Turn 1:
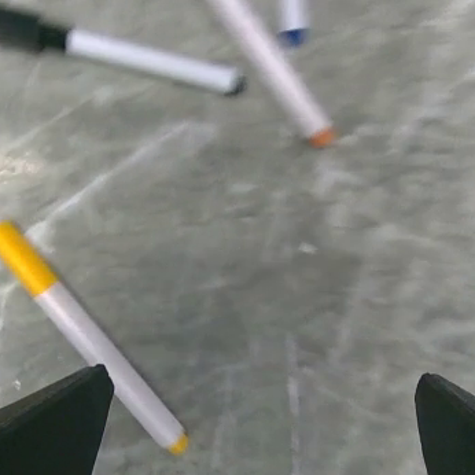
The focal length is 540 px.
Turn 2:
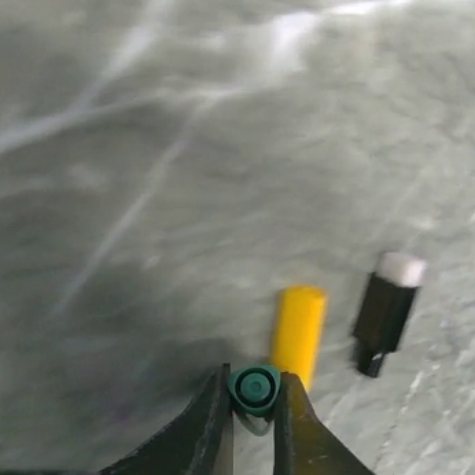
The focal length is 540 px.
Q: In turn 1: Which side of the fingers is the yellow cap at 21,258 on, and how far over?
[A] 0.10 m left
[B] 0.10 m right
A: [A]
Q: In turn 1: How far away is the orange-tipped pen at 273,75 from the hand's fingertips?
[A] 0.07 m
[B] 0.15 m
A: [B]
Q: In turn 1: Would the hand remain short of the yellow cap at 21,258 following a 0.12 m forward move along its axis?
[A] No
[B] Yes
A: [A]
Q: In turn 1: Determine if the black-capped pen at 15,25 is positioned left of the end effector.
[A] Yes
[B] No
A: [A]
